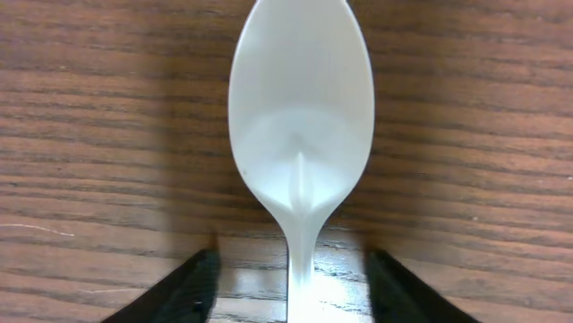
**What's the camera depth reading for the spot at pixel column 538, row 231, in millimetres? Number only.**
95

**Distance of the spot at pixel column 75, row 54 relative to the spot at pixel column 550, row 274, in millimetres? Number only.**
168

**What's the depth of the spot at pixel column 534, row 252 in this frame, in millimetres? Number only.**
97

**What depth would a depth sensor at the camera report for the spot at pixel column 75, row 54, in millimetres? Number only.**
84

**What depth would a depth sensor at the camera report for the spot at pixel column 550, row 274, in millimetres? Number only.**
98

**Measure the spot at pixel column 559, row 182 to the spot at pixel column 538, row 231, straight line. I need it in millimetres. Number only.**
17

